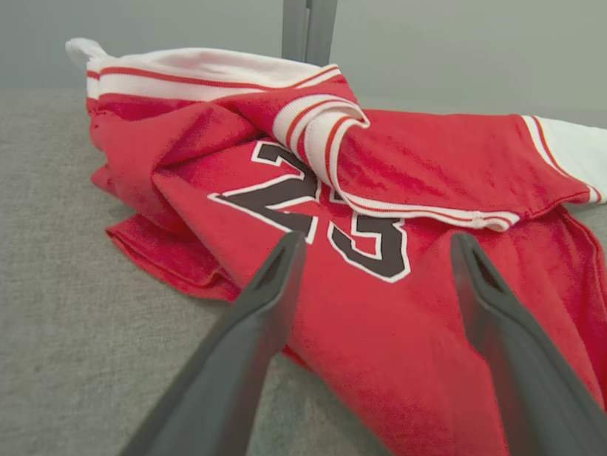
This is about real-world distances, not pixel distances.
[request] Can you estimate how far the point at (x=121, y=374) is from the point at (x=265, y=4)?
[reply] About 499 mm.
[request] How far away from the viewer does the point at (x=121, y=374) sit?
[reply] About 134 mm.
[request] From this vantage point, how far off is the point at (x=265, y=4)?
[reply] About 489 mm.
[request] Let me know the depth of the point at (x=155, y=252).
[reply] About 166 mm.
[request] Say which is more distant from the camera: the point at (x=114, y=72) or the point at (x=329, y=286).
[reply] The point at (x=114, y=72).
